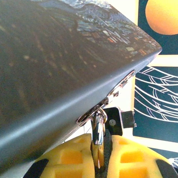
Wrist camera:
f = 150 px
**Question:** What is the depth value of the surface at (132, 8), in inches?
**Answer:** In camera coordinates, the surface at (132, 8) has a depth of 20.3 in.

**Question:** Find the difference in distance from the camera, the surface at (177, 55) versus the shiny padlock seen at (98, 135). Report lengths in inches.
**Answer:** The front-to-back separation from the shiny padlock seen at (98, 135) back to the surface at (177, 55) is 17.0 in.

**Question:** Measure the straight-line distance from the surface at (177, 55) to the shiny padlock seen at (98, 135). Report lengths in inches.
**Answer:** The straight-line distance between the surface at (177, 55) and the shiny padlock seen at (98, 135) is 21.6 in.

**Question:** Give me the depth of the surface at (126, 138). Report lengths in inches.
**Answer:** The distance between the lens and the surface at (126, 138) is 3.3 in.

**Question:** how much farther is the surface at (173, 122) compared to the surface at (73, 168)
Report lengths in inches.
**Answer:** From the viewpoint, the surface at (173, 122) is farther than the surface at (73, 168) by approximately 19.9 in.

